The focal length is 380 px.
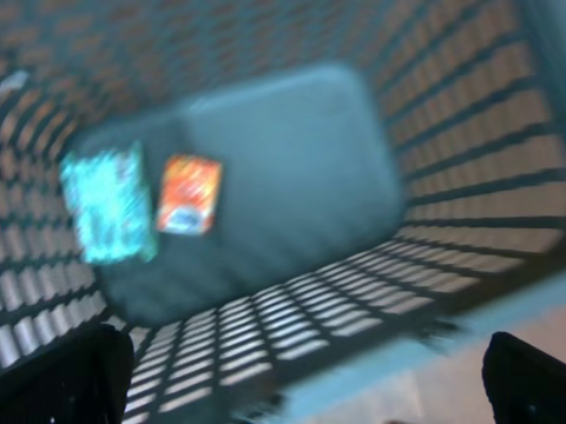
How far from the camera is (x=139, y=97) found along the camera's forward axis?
39.6cm

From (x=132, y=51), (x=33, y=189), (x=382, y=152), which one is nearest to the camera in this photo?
(x=132, y=51)

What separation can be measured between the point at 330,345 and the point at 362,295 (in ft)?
0.258

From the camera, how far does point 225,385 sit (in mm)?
215

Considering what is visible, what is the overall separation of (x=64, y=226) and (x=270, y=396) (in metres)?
0.287

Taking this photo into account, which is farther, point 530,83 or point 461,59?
point 461,59

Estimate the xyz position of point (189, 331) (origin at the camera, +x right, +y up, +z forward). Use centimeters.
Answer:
(-8.6, -11.1, 35.9)

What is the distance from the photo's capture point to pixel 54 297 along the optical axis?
32.3cm

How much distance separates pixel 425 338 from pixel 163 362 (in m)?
0.197

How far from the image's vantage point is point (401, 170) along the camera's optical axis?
1.444 feet

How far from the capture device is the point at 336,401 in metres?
0.187

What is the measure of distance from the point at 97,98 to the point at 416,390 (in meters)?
0.493

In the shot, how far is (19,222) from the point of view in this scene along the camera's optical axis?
0.312m

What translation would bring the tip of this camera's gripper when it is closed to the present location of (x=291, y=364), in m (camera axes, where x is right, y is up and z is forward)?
(0.001, -0.052, 0.120)

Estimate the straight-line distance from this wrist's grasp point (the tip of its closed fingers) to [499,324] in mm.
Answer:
152

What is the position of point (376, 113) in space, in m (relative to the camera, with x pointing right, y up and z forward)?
(0.112, 0.117, 0.448)

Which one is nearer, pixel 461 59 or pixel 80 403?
pixel 80 403

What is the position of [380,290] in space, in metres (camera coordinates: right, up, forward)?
(0.074, -0.059, 0.286)

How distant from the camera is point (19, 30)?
0.265 metres

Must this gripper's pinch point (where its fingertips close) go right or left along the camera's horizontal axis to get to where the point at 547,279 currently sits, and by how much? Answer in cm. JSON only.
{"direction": "right", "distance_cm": 14.5}

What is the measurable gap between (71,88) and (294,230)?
25.6cm

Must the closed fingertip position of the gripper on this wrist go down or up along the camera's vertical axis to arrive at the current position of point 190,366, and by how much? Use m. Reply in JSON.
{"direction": "down", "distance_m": 0.072}

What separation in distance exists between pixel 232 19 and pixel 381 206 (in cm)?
25.7

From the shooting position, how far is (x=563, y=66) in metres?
0.230

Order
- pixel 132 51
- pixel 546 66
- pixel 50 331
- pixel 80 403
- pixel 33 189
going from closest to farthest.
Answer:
pixel 80 403, pixel 546 66, pixel 50 331, pixel 132 51, pixel 33 189

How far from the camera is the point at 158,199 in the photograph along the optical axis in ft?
1.385

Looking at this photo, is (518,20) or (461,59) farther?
(461,59)
